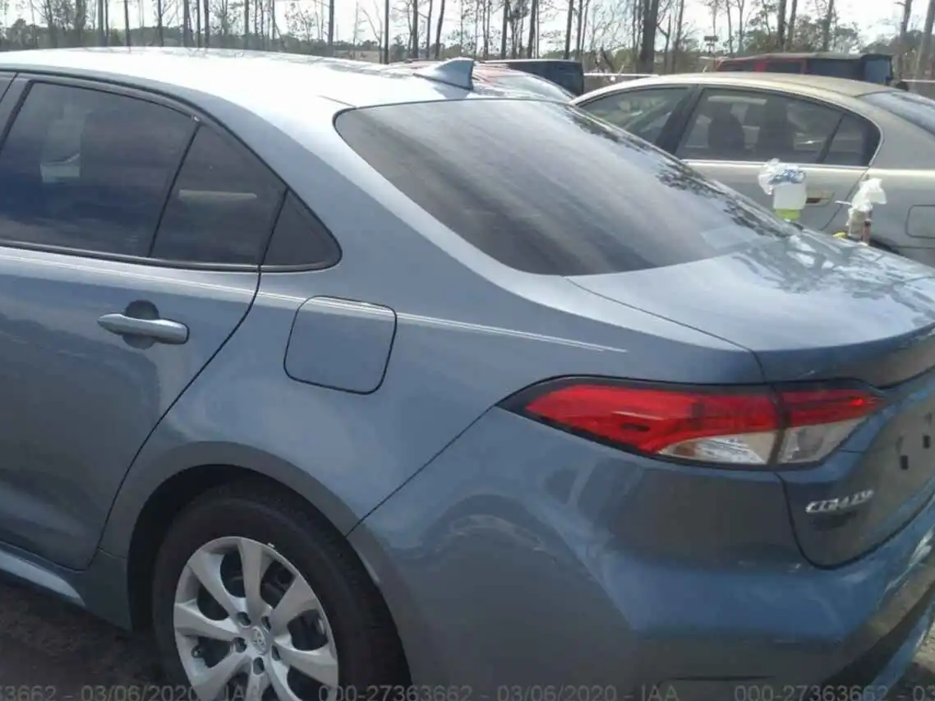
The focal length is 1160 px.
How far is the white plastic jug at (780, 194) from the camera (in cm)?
416.8
